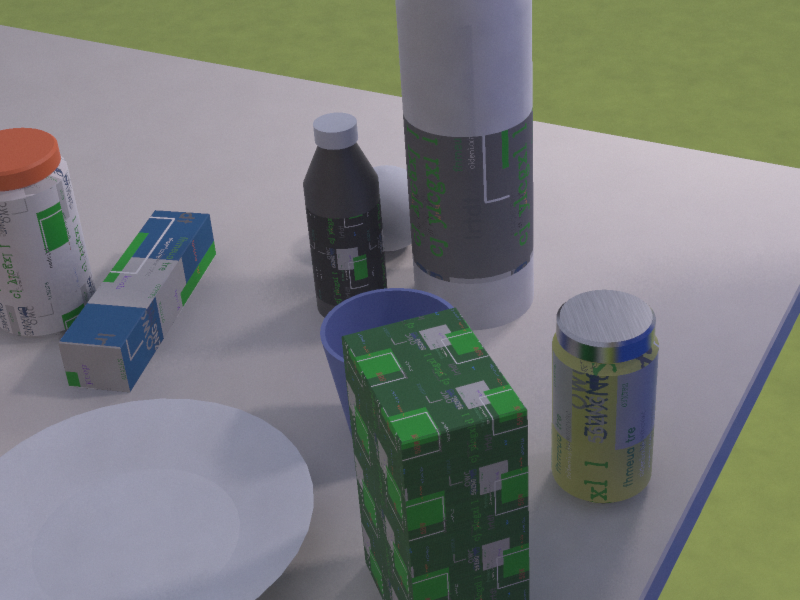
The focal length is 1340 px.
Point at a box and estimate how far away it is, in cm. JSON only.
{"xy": [138, 302], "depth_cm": 94.8}
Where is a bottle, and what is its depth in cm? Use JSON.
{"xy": [343, 215], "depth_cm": 92.6}
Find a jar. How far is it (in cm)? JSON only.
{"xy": [604, 395], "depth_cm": 75.3}
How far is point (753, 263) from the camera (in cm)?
101.0
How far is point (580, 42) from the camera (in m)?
3.46
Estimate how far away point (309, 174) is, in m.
0.93
